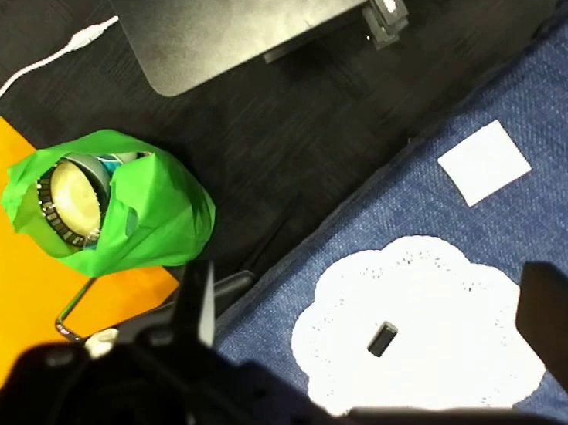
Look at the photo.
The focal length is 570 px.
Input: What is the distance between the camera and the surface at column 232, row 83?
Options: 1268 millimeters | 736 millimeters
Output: 1268 millimeters
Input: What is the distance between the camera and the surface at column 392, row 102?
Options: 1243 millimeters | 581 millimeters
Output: 1243 millimeters
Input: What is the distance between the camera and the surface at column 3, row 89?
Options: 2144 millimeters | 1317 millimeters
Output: 1317 millimeters
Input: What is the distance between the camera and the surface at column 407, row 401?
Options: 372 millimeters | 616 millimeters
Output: 616 millimeters
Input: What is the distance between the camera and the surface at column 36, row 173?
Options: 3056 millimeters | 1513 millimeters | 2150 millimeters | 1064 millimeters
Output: 1064 millimeters
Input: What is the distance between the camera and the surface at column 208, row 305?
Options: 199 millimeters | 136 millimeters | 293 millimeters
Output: 136 millimeters
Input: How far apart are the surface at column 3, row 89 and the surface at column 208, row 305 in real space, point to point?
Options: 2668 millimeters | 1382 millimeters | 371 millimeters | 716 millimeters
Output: 1382 millimeters
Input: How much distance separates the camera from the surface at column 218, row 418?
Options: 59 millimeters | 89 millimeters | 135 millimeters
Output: 89 millimeters
